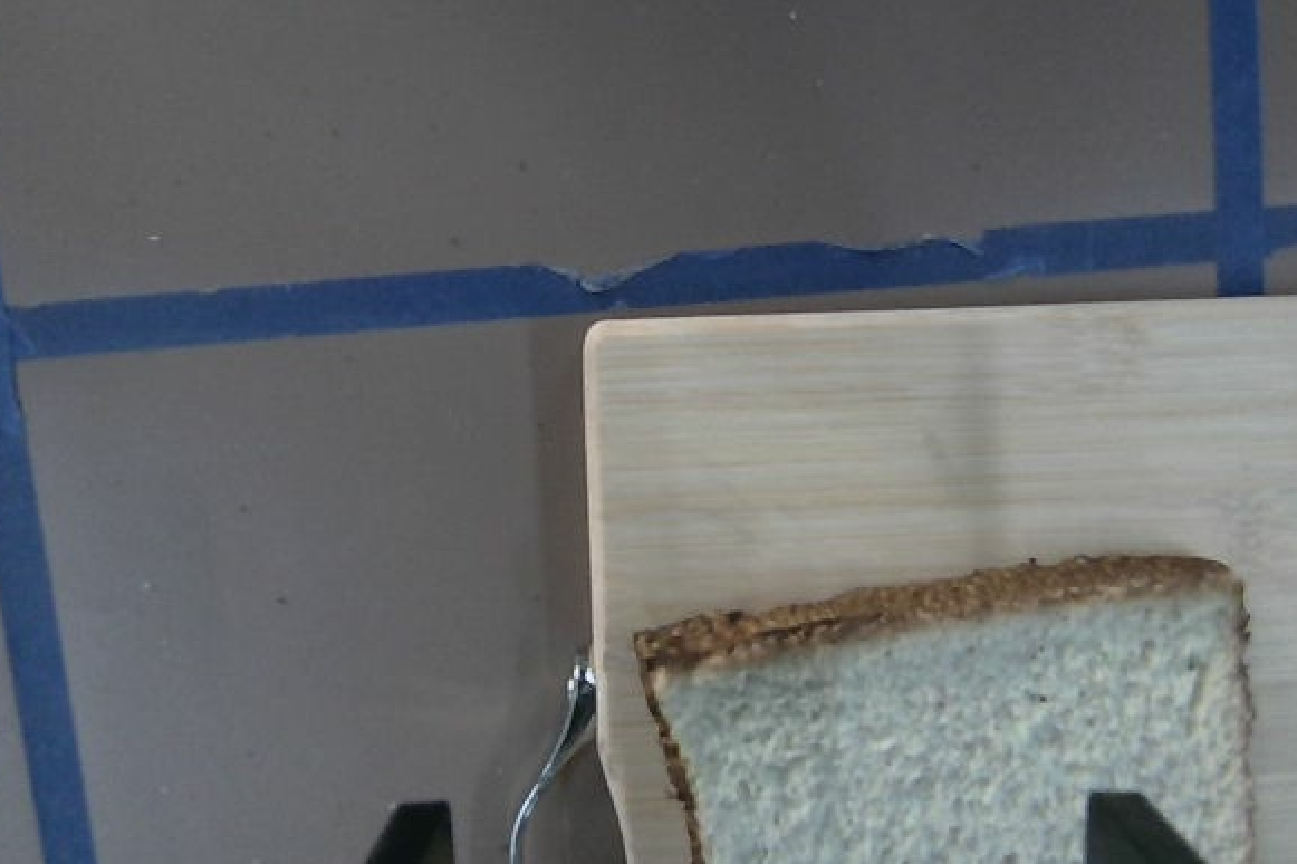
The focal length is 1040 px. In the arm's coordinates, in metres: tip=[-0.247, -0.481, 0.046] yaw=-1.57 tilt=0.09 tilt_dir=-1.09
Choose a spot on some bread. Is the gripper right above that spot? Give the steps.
Bread: pixel (887, 755)
Spot straight below the gripper: (746, 771)
Gap right in the picture ~ 0.025 m
Gap up in the picture ~ 0.001 m
Picture right, in the arm's axes = (cos(yaw), sin(yaw)) = (cos(-1.57), sin(-1.57)) = (0.001, -1.000)
Picture up, in the arm's axes = (-sin(yaw), cos(yaw)) = (1.000, 0.001)
Move = gap right * picture right + gap up * picture up = 0.025 * (0.001, -1.000) + 0.001 * (1.000, 0.001) = (0.001, -0.025) m
New position = tip + move = (-0.247, -0.481) + (0.001, -0.025) = (-0.246, -0.506) m
Length of the move = sqrt(0.001**2 + (-0.025)**2) = 0.025 m
Lined up (within 0.02 m)? 0.025 >= 0.02, so no
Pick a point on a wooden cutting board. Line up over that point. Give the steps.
Wooden cutting board: pixel (798, 456)
Spot straight below the gripper: (746, 771)
Gap right in the picture ~ 0.013 m
Gap up in the picture ~ 0.053 m
Picture right, in the arm's axes = (cos(yaw), sin(yaw)) = (cos(-1.57), sin(-1.57)) = (0.001, -1.000)
Picture up, in the arm's axes = (-sin(yaw), cos(yaw)) = (1.000, 0.001)
Move = gap right * picture right + gap up * picture up = 0.013 * (0.001, -1.000) + 0.053 * (1.000, 0.001) = (0.053, -0.013) m
New position = tip + move = (-0.247, -0.481) + (0.053, -0.013) = (-0.194, -0.494) m
Length of the move = sqrt(0.053**2 + (-0.013)**2) = 0.055 m
Lined up before the move (within 0.02 m)? 0.055 >= 0.02, so no
